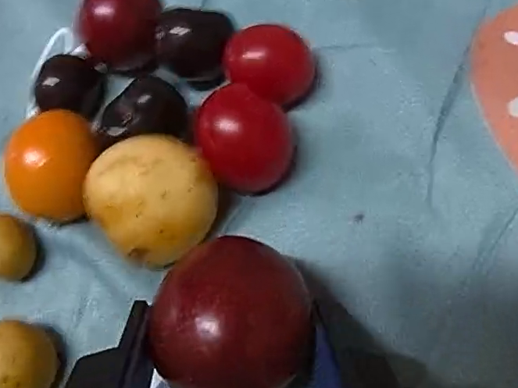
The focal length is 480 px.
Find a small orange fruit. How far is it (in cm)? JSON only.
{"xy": [51, 153], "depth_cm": 15.1}
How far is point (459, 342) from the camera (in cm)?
11.3
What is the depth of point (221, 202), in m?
0.153
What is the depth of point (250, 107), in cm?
14.0
